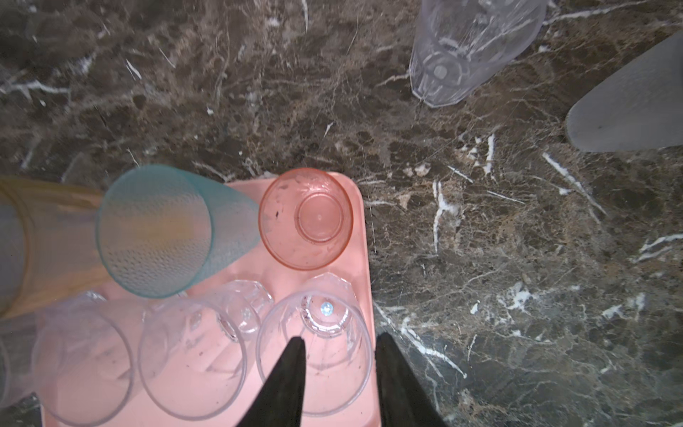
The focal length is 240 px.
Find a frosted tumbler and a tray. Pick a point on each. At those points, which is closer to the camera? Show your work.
Frosted tumbler: pixel (176, 224), depth ≈ 15.2 cm
Tray: pixel (257, 265), depth ≈ 26.3 cm
Depths: 15.2 < 26.3
Answer: frosted tumbler
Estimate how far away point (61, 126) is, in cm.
28.2
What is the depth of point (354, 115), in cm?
26.1
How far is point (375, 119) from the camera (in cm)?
25.9
